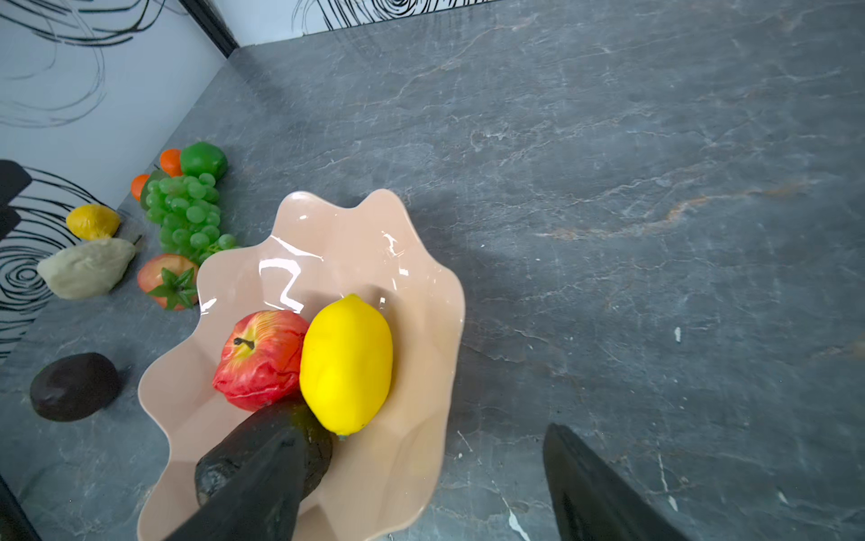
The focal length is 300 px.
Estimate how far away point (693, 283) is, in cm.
20.2
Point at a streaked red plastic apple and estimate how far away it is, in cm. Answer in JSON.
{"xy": [257, 376], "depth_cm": 19.6}
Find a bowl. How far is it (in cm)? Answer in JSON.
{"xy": [331, 252], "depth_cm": 27.7}
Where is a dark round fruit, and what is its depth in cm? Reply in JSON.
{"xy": [76, 386], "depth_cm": 29.8}
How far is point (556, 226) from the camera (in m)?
0.250
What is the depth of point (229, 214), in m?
0.405
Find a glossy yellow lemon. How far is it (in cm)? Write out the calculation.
Position in the image: (347, 357)
Edges: (301, 360), (391, 369)
Size in pixels = √((391 - 301)² + (369 - 360)²) = 90 px
Physical size ≈ 5.9 cm
Depth = focal length × physical size / size in pixels = 300 × 5.9 / 90 = 19.7 cm
